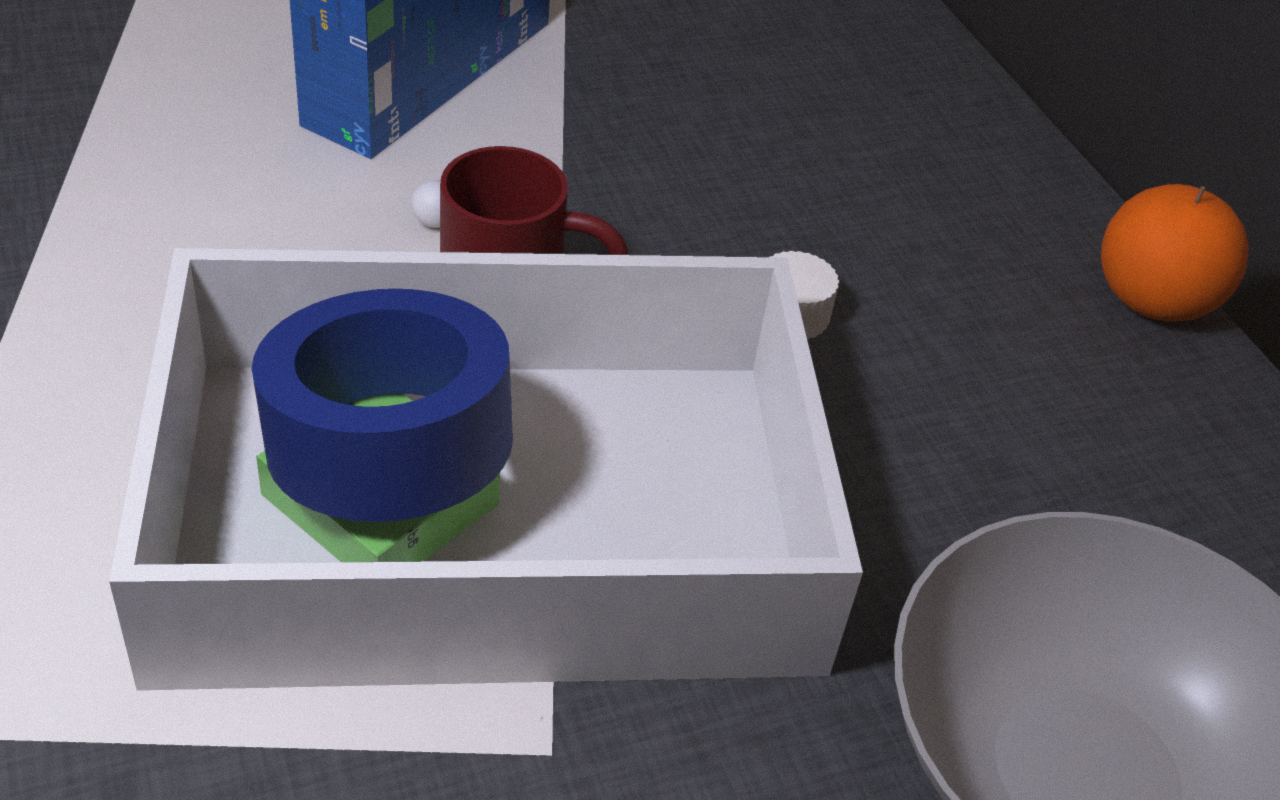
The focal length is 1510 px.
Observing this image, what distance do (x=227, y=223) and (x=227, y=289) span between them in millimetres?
133

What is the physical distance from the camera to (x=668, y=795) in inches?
24.66

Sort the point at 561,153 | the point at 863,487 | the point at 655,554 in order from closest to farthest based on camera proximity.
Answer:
the point at 655,554 → the point at 863,487 → the point at 561,153

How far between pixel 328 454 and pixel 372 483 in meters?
0.022

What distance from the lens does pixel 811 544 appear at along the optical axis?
67.6cm

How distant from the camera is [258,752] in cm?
62.2

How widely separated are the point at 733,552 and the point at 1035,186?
0.375m

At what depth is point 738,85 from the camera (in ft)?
3.284

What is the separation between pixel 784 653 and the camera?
0.660 meters

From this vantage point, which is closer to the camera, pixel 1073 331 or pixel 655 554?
pixel 655 554

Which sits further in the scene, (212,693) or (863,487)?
(863,487)

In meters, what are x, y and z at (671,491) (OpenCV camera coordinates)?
(0.015, 0.045, 0.740)

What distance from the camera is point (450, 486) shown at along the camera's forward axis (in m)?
0.651

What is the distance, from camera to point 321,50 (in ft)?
2.861

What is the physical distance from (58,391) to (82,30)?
1.083ft

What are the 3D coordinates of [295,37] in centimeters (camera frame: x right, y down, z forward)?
(-20.0, -21.1, 87.7)

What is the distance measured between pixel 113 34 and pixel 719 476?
0.519 m

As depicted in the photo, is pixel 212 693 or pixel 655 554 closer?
pixel 212 693

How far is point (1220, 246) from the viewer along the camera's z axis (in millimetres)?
821

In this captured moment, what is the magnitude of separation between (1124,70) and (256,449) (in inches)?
27.53

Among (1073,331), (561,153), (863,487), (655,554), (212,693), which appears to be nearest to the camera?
(212,693)

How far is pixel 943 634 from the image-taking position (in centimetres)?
65.9

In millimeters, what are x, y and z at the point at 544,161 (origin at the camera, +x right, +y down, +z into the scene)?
(-50, -125, 791)
